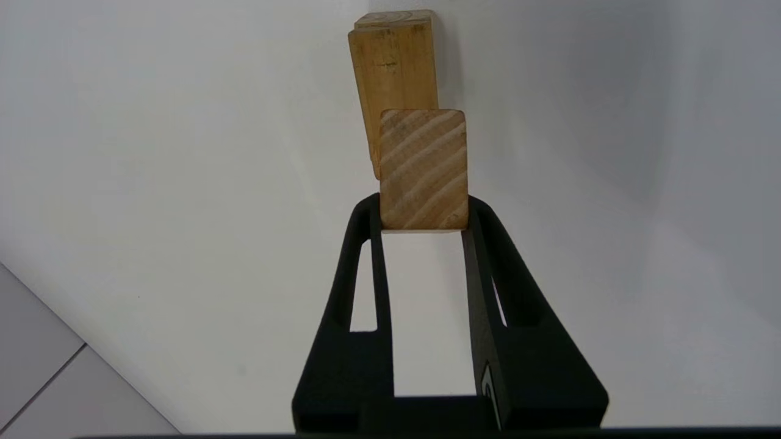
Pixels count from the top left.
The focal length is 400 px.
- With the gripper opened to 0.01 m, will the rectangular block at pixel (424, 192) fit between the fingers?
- No.
